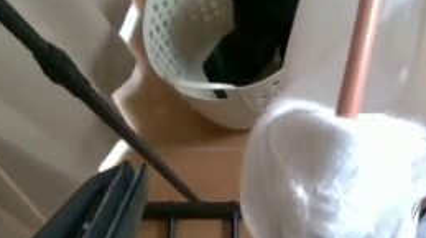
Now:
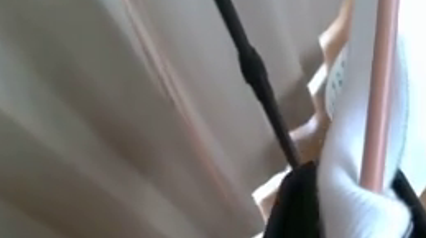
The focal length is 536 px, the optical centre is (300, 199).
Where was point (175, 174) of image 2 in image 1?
out of view
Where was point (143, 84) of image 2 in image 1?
out of view
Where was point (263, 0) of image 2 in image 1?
out of view
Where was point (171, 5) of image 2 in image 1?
out of view
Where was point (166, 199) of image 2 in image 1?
out of view
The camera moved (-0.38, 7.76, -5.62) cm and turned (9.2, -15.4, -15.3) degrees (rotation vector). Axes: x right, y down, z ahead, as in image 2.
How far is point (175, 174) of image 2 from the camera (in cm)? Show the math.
Match in image 1: out of view, so can't triangulate
Depth ≈ 101.5 cm
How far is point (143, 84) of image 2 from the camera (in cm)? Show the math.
Match in image 1: out of view, so can't triangulate
Depth ≈ 84.5 cm
